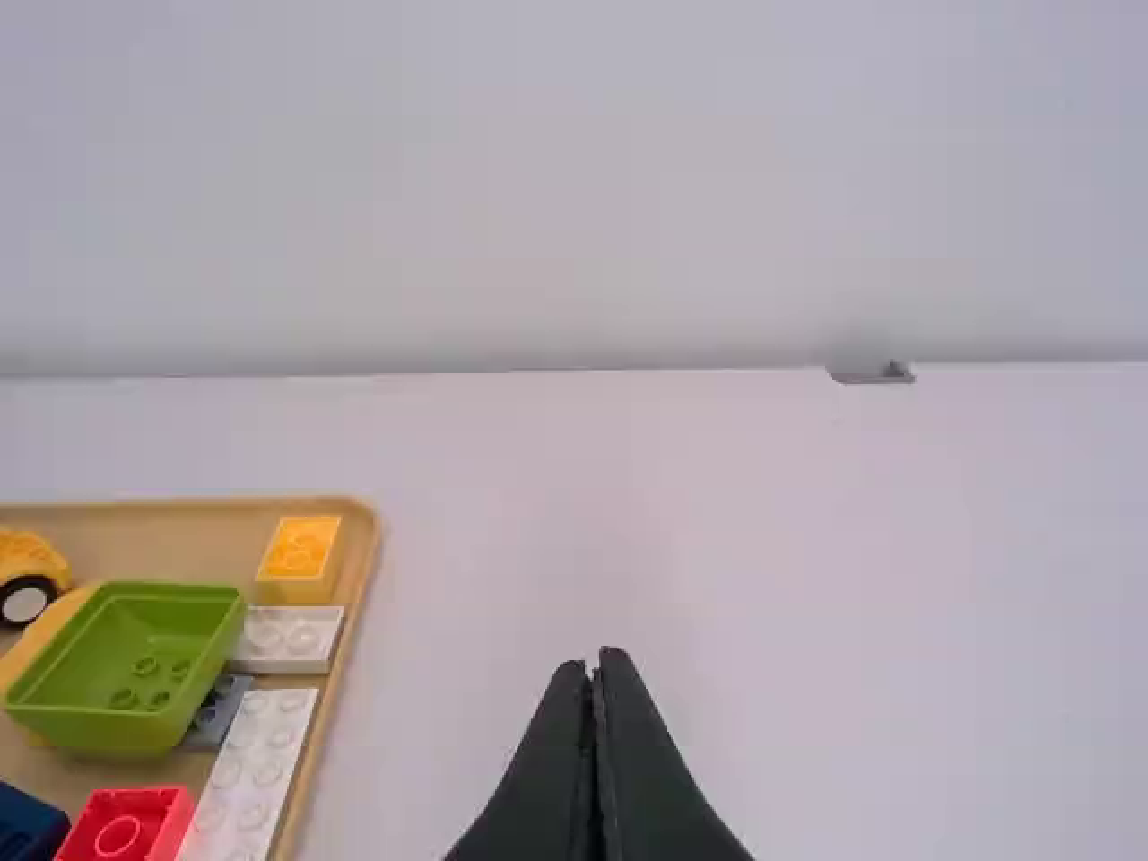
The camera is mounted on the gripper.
Input: quick check: the small yellow plastic block near <300, 565> or the green box near <117, 686> closer to cam?
Output: green box
Input: the small yellow plastic block near <300, 565> how wide
[centimetres]
Output: 3.6
Input: Checking: how far is the green box near <117, 686> from the small yellow plastic block near <300, 565> in centimetres?
Output: 8.8
